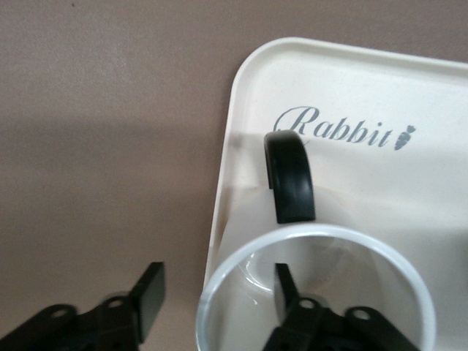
Sideways, where's the tray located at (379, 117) compared to the fingertips?
Options: right by 3.9 inches | left by 3.9 inches

right by 3.9 inches

Sideways, where's the black handle compared to the fingertips?
Options: right by 1.3 inches | left by 1.3 inches

right by 1.3 inches

find the forward offset of the tray from the fingertips along the gripper's axis

0.8 inches.

